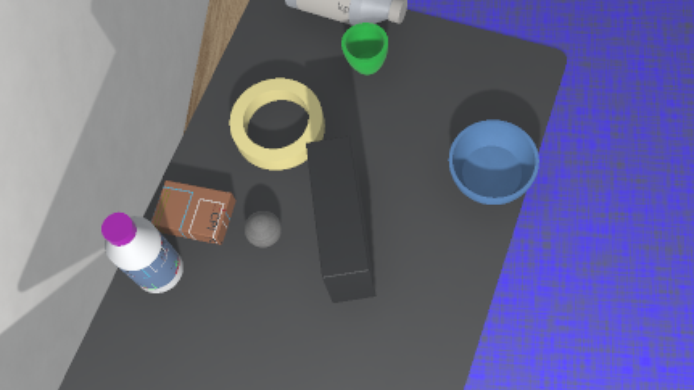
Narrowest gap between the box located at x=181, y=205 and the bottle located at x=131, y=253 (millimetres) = 14
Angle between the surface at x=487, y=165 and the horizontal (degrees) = 0
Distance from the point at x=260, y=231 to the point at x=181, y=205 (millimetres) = 100
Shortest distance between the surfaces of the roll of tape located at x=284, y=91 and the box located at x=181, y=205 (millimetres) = 47
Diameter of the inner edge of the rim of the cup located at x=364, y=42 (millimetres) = 45
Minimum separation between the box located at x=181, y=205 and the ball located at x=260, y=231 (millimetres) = 25
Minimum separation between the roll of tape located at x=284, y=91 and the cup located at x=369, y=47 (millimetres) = 55
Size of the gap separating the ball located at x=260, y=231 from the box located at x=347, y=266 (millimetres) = 44
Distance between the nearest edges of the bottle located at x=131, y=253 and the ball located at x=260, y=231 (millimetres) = 76
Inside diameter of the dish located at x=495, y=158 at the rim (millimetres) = 89
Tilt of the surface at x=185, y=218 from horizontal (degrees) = 0
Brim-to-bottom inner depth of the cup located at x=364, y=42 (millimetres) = 42
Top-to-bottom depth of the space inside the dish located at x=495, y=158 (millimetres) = 34
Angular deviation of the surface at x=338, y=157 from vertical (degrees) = 90
